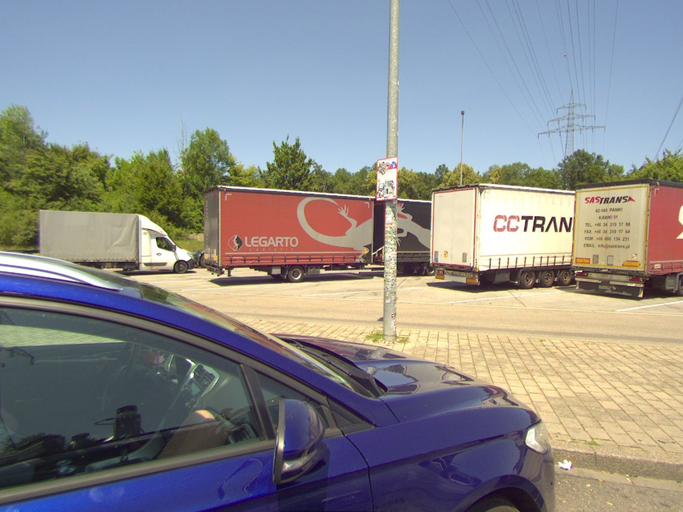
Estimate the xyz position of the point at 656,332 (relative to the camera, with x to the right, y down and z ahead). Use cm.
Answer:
(598, 140, 807)

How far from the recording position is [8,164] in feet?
139

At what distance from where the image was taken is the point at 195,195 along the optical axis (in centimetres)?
4105

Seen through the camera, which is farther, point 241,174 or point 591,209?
point 241,174

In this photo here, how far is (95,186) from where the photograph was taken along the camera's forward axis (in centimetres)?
4193

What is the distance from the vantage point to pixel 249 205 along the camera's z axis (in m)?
17.8

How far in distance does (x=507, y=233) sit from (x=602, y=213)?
3.27 m

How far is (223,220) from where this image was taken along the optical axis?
681 inches

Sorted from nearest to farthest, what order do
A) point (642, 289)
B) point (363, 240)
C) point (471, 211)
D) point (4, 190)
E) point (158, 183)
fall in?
point (471, 211) < point (642, 289) < point (363, 240) < point (158, 183) < point (4, 190)

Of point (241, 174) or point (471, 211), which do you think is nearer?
point (471, 211)

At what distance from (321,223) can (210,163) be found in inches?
1232

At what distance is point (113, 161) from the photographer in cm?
4407

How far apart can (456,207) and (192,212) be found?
30094mm

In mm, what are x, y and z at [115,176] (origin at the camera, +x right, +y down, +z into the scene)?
(-23527, -7932, 43481)

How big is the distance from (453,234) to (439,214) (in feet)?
3.62

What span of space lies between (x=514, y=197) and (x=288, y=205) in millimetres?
9470

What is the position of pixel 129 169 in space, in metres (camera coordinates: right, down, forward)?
(-21.51, -8.48, 42.41)

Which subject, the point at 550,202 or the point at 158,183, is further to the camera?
the point at 158,183

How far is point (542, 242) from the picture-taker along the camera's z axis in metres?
18.0

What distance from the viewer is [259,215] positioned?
59.4ft

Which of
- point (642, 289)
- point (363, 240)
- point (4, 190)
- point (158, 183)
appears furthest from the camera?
point (4, 190)

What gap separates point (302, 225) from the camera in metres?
19.3

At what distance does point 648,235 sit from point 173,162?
4300 centimetres
